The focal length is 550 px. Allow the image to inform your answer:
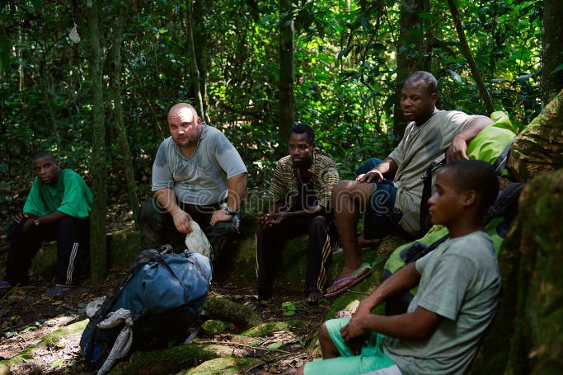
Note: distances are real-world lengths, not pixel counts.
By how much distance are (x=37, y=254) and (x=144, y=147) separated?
2847mm

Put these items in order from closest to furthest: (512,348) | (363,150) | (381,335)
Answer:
(512,348)
(381,335)
(363,150)

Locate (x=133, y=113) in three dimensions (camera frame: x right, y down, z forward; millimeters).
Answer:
(-2586, -1293, 9602)

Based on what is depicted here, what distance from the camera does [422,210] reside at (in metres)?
4.35

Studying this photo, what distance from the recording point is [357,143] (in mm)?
8623

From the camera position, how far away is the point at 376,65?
7174 millimetres

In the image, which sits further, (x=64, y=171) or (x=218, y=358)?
(x=64, y=171)

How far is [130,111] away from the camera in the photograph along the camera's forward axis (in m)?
9.60

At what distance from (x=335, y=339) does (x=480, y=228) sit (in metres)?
0.91

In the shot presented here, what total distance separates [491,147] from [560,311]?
6.80ft

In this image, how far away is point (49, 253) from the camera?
7350 millimetres

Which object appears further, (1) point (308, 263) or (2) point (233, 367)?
(1) point (308, 263)

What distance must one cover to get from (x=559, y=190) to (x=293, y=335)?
2967 mm

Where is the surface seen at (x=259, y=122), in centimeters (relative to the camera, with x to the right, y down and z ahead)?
(-39, -113, 962)

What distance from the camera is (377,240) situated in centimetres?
518

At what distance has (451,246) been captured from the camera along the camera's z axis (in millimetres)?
2450

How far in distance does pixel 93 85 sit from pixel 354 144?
4092 millimetres

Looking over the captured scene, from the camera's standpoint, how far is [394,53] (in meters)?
14.0

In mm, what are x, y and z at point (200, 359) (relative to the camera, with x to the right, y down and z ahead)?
(-603, 1287, 4111)

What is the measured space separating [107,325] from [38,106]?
7.02 metres

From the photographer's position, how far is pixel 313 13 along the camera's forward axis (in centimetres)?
616

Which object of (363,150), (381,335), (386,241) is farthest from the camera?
(363,150)

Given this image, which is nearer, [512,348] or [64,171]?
[512,348]
